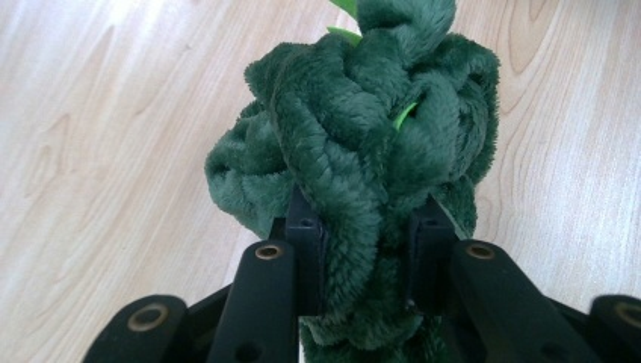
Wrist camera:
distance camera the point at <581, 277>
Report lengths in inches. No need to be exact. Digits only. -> 7
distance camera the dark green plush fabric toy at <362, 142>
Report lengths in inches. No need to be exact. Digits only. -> 3
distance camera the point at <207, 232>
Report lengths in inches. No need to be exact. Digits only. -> 8
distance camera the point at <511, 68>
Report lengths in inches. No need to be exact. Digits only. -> 8
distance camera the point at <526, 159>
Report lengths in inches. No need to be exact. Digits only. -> 7
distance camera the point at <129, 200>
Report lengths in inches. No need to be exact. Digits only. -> 8
